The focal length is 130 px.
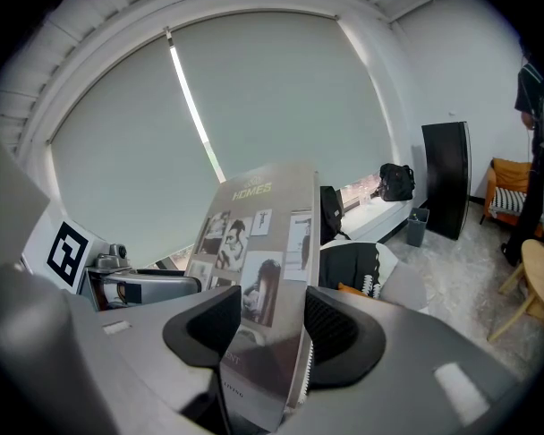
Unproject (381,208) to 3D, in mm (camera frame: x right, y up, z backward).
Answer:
(1030, 82, -1077)

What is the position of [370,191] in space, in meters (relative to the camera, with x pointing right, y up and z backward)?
(1.067, 0.278, -1.270)

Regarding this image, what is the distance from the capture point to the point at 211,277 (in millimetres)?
134

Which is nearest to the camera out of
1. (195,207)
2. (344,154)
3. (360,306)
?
(360,306)

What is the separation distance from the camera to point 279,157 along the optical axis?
0.91m

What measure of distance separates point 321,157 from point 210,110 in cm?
86.6

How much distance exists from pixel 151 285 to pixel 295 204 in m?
0.16

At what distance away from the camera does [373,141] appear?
1.05 m

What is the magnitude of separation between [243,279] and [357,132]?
1.43 metres

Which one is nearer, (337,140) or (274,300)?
(274,300)

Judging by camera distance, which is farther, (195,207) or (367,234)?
(367,234)

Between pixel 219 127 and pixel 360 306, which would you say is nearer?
pixel 360 306

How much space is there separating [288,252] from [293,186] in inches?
2.65

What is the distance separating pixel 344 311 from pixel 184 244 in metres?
1.13

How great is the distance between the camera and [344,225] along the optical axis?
109.4 cm

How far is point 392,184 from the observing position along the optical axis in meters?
1.05

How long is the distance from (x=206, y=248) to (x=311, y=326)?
13.8 centimetres

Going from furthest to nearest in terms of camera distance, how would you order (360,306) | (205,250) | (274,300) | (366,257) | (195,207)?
(195,207)
(366,257)
(205,250)
(274,300)
(360,306)

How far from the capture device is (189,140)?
74.5 cm

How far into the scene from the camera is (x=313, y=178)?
136 millimetres

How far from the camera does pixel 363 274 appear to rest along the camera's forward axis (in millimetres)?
664

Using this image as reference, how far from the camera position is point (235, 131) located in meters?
0.80

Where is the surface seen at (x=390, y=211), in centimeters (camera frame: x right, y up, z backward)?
(112.8, 5.8, -105.4)
